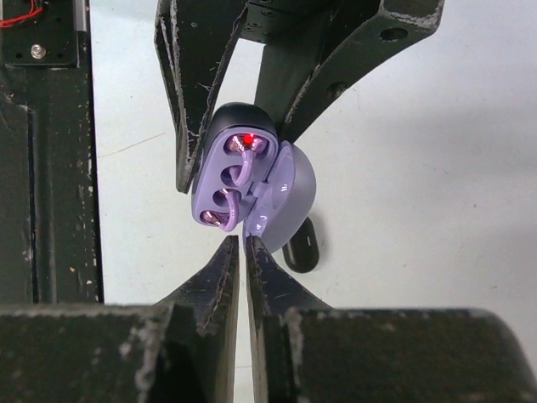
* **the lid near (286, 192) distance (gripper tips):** 0.028 m.
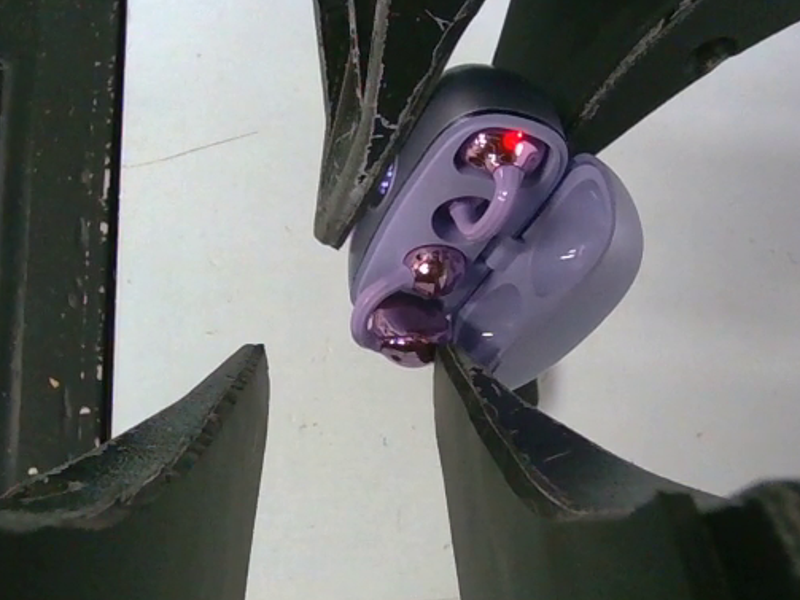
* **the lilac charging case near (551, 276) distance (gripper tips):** 0.046 m.
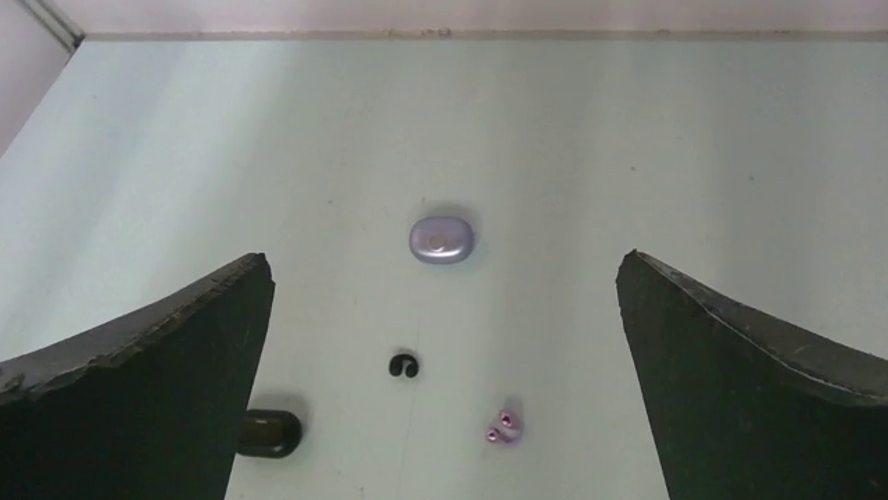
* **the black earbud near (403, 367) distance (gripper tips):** 0.408 m.
